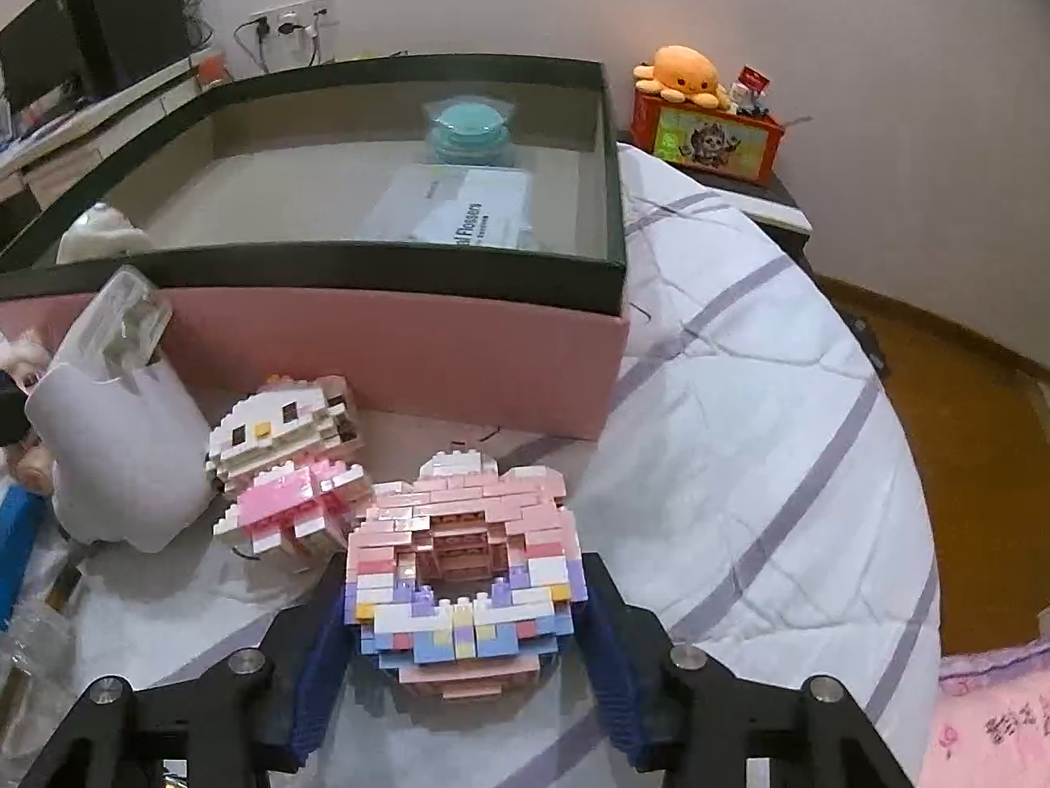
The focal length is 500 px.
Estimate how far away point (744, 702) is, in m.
0.065
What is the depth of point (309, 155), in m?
0.273
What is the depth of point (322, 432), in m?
0.122
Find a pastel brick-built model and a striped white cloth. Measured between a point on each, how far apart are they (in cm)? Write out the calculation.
Pastel brick-built model: at (474, 524), depth ~ 10.4 cm
Striped white cloth: at (747, 495), depth ~ 12.4 cm
Offset in the image plane ~ 7.8 cm
Depth offset = 12.4 - 10.4 = 2.0 cm
Total distance = sqrt(offset in the image plane**2 + depth offset**2) = sqrt(7.8**2 + 2.0**2) = 8.1 cm
